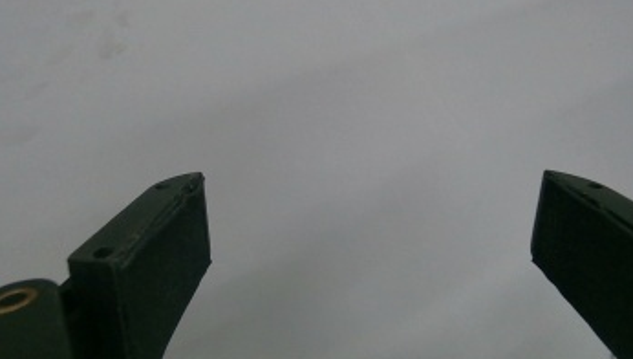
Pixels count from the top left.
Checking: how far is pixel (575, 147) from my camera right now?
170 mm, roughly.
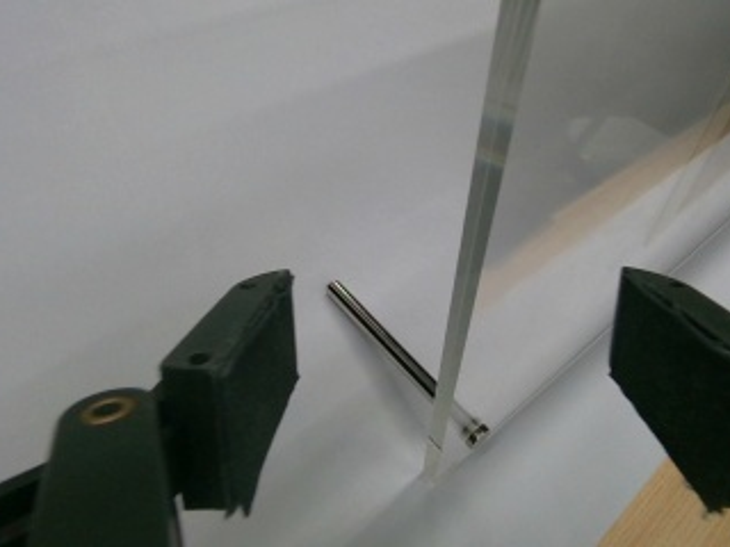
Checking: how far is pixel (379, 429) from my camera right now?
145 mm, roughly.
